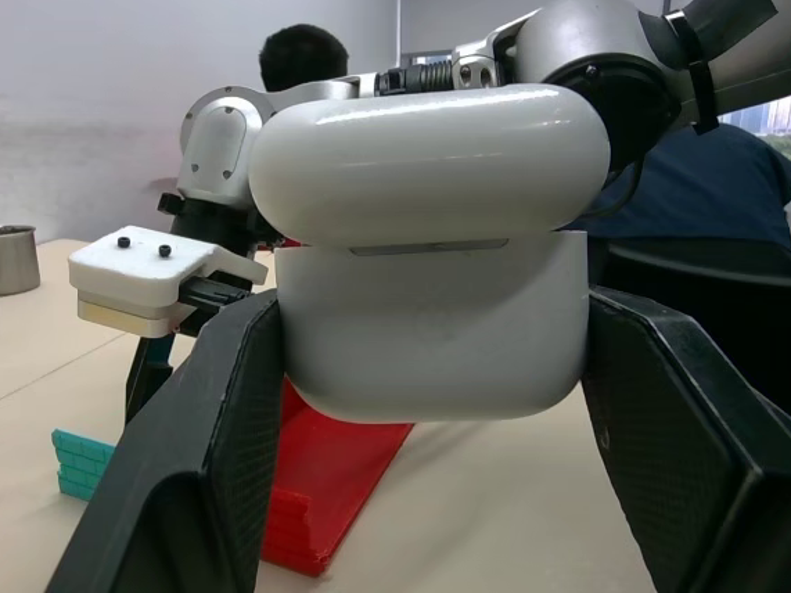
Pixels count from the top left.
Prompt: what depth is the white case at
Response: 86 mm.

Prompt: Any idea how wide the white case is?
Response: 28 mm.

Prompt: Give the true size of the white case along its longest axis.
Response: 50 mm.

